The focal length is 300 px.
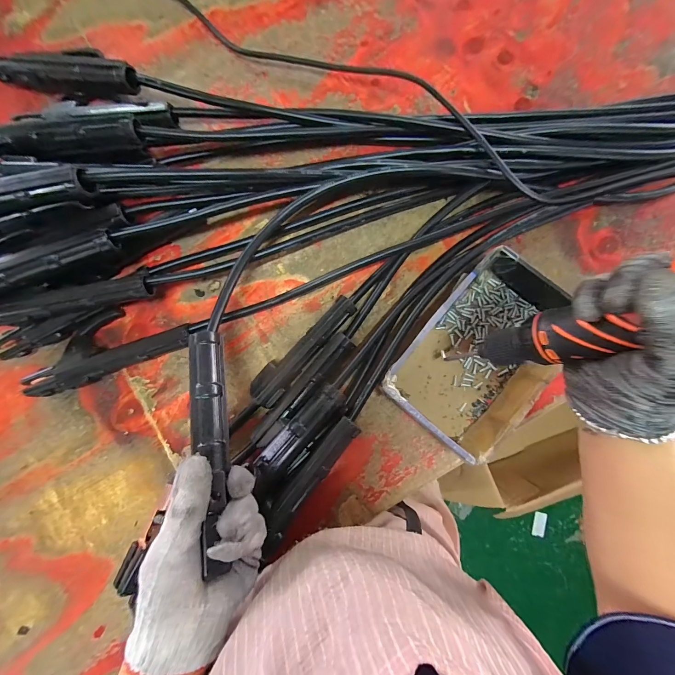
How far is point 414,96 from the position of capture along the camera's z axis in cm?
39.1

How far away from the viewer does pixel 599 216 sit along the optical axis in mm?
379

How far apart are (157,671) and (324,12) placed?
0.702m

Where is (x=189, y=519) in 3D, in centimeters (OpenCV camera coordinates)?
(-10.7, 13.1, 21.6)

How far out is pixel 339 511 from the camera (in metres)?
0.351

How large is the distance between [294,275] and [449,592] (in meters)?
0.346

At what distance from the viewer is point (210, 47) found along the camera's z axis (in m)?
0.406

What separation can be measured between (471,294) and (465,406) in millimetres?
134

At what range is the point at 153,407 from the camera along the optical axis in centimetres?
36.3

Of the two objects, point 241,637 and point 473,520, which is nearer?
point 241,637

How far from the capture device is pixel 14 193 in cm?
27.8

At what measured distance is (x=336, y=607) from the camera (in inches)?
7.19

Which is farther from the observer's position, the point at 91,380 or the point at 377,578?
the point at 91,380

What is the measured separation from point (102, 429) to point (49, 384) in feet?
0.245

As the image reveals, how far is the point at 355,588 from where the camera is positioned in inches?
7.33

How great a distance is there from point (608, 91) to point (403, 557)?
1.997 ft

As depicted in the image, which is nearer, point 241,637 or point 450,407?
point 241,637

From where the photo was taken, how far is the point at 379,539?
0.963 feet

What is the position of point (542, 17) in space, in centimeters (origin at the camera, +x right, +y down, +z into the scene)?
(27.3, -42.6, 39.8)

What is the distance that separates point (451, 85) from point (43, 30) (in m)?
0.566

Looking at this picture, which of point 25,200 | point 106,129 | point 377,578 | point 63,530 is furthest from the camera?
point 63,530

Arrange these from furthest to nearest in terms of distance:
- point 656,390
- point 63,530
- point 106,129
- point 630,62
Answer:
point 630,62, point 63,530, point 106,129, point 656,390

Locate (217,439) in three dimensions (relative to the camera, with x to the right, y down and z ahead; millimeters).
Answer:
(-104, 88, 259)
